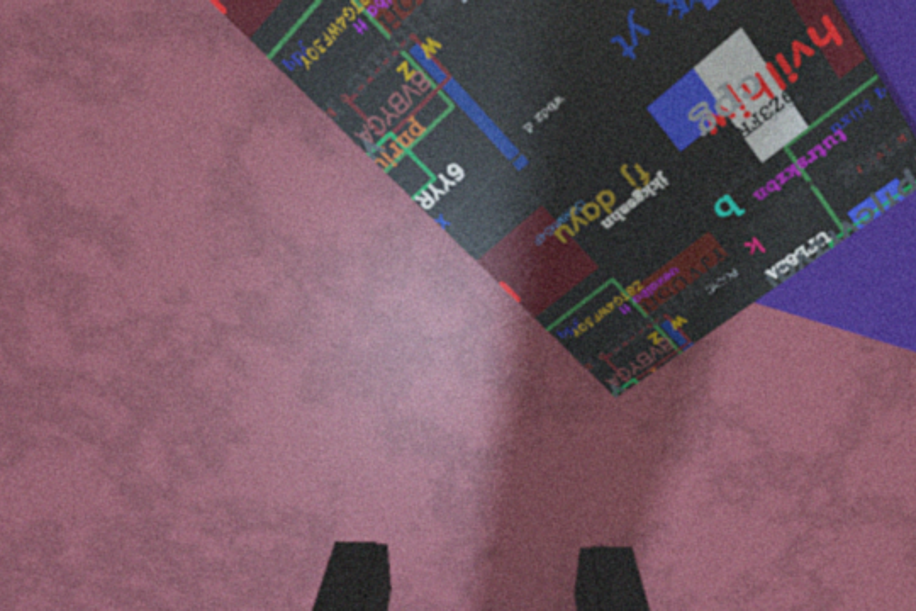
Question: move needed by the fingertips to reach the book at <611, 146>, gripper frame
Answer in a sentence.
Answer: My fingers reach the book at <611, 146> once I move 43 mm right, 31 mm up and 156 mm forward.

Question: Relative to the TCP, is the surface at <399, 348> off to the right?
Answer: No.

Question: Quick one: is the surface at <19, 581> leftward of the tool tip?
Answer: Yes.

